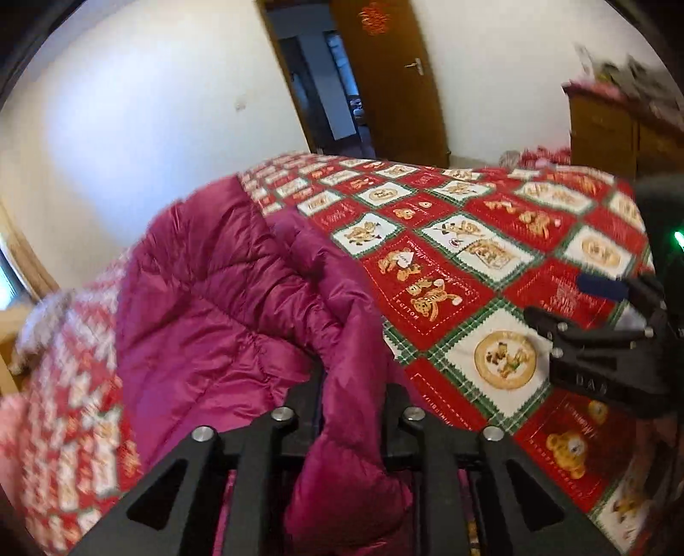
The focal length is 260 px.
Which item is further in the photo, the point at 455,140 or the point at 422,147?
the point at 422,147

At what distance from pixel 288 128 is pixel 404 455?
2.42 m

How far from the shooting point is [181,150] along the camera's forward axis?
60.85 inches

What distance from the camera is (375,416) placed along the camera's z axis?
0.08 m

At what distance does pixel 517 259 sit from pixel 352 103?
14.799 ft

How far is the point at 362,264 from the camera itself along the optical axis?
311 mm

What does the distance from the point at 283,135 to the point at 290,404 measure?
2.37 m

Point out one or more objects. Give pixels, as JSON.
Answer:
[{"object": "magenta puffer jacket", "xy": [214, 321]}]

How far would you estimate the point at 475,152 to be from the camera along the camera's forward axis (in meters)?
1.67

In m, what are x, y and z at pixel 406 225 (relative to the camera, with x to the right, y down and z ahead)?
(0.086, -0.096, 0.349)

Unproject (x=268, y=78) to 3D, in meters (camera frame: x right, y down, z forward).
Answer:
(-0.630, -1.796, 1.572)

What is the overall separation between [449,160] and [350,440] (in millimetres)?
2414

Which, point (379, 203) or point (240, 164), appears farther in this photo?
point (240, 164)

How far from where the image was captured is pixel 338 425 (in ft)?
0.23

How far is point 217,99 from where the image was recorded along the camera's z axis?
1.48m

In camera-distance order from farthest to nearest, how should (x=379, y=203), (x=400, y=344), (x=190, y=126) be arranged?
1. (x=190, y=126)
2. (x=379, y=203)
3. (x=400, y=344)

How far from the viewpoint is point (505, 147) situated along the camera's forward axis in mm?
1402

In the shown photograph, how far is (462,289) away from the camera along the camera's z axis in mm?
237
